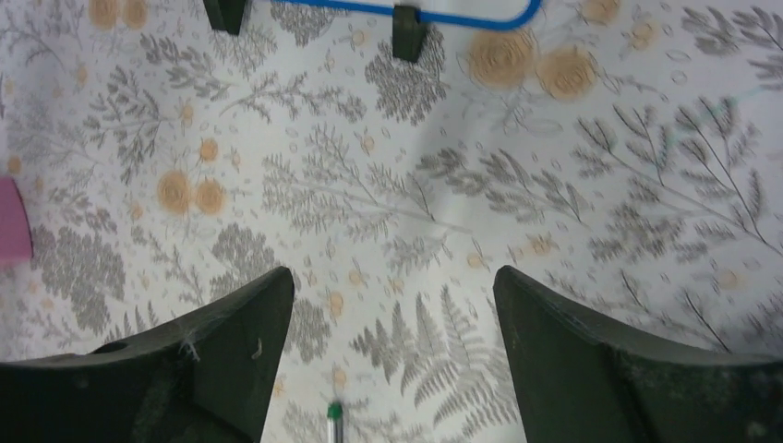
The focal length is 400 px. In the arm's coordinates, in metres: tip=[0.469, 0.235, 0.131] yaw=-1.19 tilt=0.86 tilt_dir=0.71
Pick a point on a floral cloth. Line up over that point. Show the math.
Floral cloth: at (563, 152)
Where the gripper would land: (460, 241)
Offset right in the image ≈ 0.061 m
Offset up in the image ≈ 0.055 m
Image right, in the arm's axes = (cos(yaw), sin(yaw)) = (cos(-1.19), sin(-1.19)) = (0.372, -0.928)
Image up, in the arm's axes = (-sin(yaw), cos(yaw)) = (0.928, 0.372)
Move = offset right × image right + offset up × image up = 0.061 × (0.372, -0.928) + 0.055 × (0.928, 0.372) = (0.074, -0.036) m
Target = tip + move = (0.469, 0.235) + (0.074, -0.036) = (0.543, 0.199) m
Length of the move = √(0.074² + (-0.036)²) = 0.082 m
Lined up before the move (within 0.02 m)? 0.082 ≥ 0.02, so no
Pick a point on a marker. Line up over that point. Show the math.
Marker: at (335, 408)
Where the gripper would land: (460, 241)
Offset right in the image ≈ -0.095 m
Offset up in the image ≈ -0.132 m
Image right, in the arm's axes = (cos(yaw), sin(yaw)) = (cos(-1.19), sin(-1.19)) = (0.372, -0.928)
Image up, in the arm's axes = (-sin(yaw), cos(yaw)) = (0.928, 0.372)
Move = offset right × image right + offset up × image up = -0.095 × (0.372, -0.928) + (-0.132) × (0.928, 0.372) = (-0.158, 0.039) m
Target = tip + move = (0.469, 0.235) + (-0.158, 0.039) = (0.311, 0.274) m
Length of the move = √((-0.158)² + 0.039²) = 0.163 m
Lined up before the move (within 0.02 m)? 0.163 ≥ 0.02, so no
